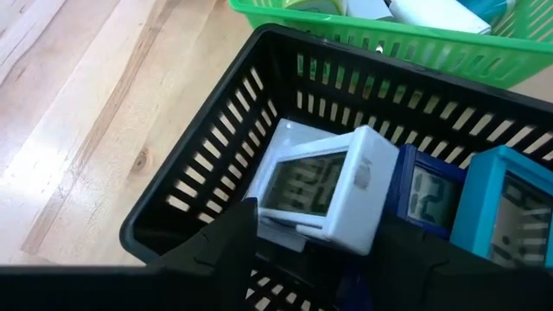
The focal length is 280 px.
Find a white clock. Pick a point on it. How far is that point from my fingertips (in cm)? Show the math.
Where the fingertips would meet: at (304, 207), depth ~ 11.0 cm
White clock: at (320, 191), depth ~ 8.6 cm
Ahead = object depth - fingertip depth = 8.6 - 11.0 = -2.4 cm
Right of the fingertips ~ 0.3 cm
Down from the fingertips ~ -0.9 cm
Straight-line distance = sqrt(ahead**2 + right**2 + down**2) = sqrt((-2.4)**2 + 0.3**2 + (-0.9)**2) = 2.6 cm
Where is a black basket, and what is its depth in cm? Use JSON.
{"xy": [300, 78], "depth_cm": 14.2}
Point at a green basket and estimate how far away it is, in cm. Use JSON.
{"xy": [496, 60], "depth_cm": 12.0}
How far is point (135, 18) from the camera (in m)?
0.228
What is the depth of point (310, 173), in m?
0.096
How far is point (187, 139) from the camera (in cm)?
11.4
